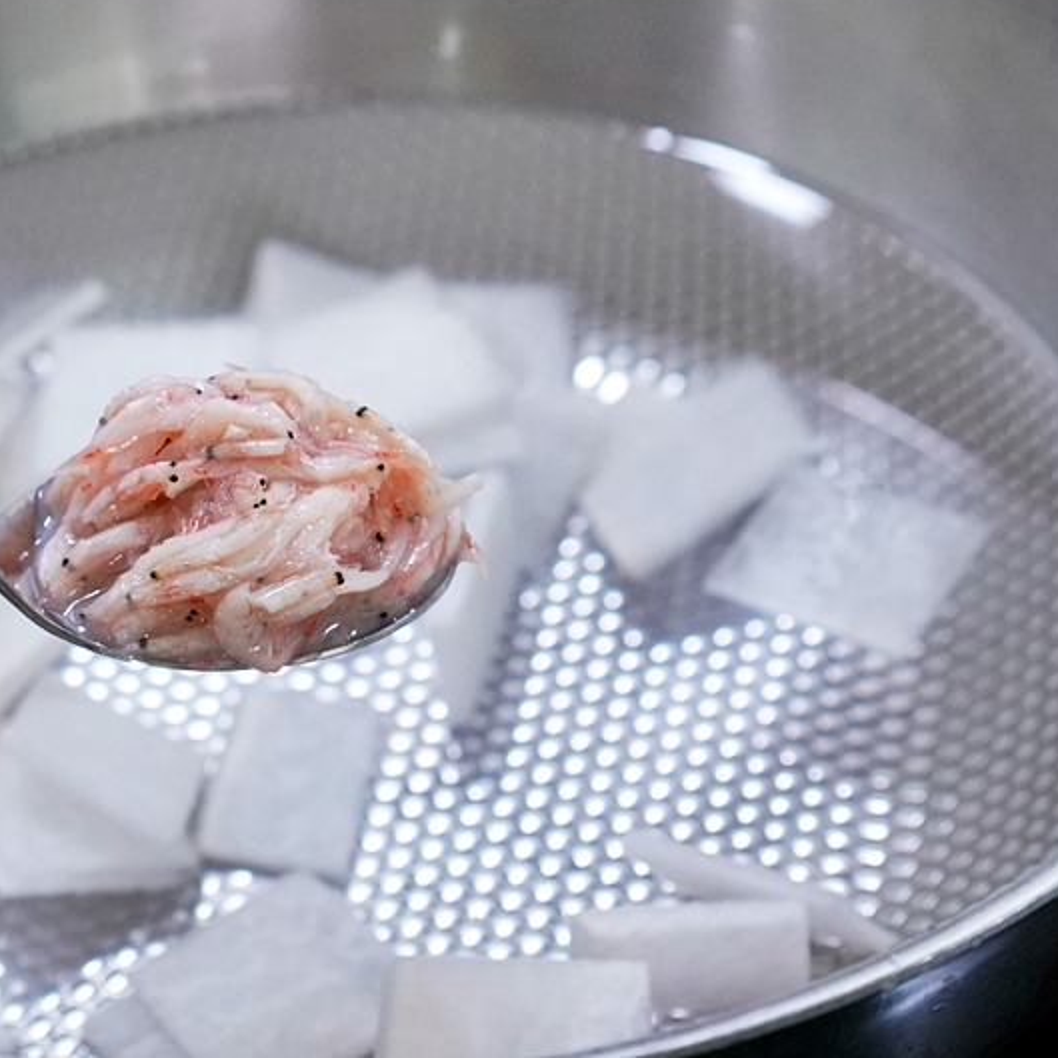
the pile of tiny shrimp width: 0.052 m
